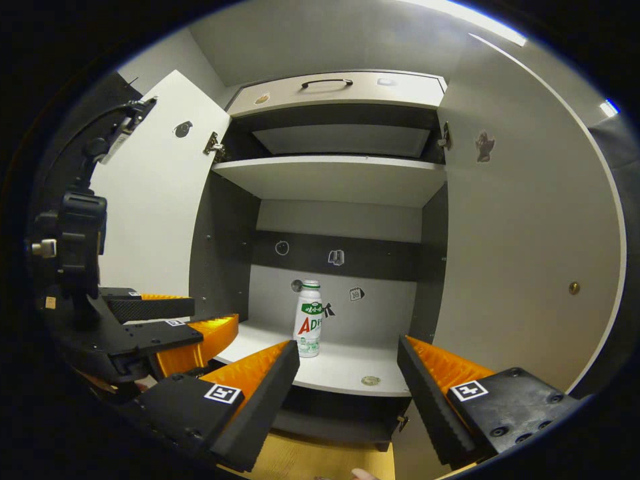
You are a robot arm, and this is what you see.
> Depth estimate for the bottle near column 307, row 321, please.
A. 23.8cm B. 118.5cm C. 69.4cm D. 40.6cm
D
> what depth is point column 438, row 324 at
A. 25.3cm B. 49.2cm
A
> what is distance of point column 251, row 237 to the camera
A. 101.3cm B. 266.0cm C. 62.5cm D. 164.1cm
C
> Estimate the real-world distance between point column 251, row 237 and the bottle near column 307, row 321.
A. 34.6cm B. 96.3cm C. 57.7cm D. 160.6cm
A
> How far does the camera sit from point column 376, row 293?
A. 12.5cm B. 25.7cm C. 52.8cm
C
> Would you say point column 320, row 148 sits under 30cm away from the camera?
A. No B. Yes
A
